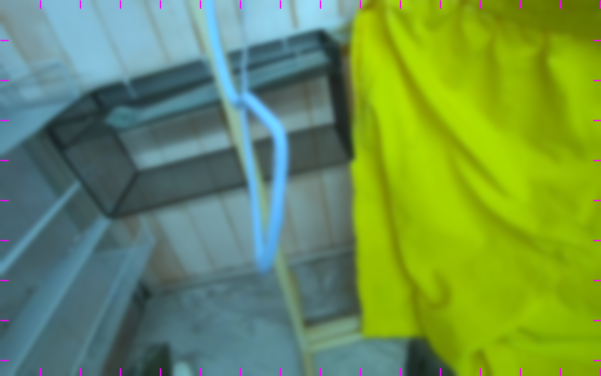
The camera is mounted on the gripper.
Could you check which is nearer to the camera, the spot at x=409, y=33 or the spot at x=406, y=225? The spot at x=409, y=33
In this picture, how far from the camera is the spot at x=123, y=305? 41.7 cm
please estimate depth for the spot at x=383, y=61 33.1 cm
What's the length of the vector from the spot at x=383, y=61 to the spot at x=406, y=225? 19.5 cm
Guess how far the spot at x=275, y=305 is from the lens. 54.0 cm
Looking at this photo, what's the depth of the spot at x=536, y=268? 32.8 cm
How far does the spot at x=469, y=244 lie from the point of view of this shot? 37.8 cm
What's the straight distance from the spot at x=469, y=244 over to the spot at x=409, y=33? 23.8 cm
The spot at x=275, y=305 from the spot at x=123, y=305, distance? 24.0 cm
